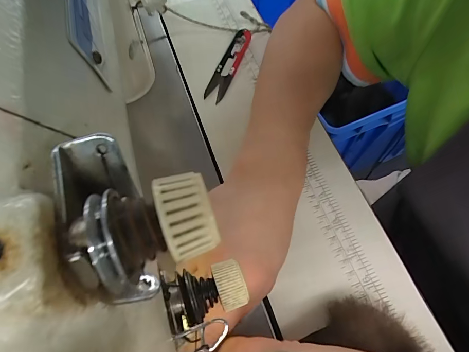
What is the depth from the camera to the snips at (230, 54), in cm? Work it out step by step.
Edge pixels: (251, 33), (215, 103)
Actual size across the line of sight ≈ 9.0 cm
Size in pixels = √((251 − 215)² + (103 − 33)²) = 79 px
Focal length ≈ 320 px
Depth = focal length × actual size ÷ size in pixels = 320 × 9.0 ÷ 79 = 36.5 cm
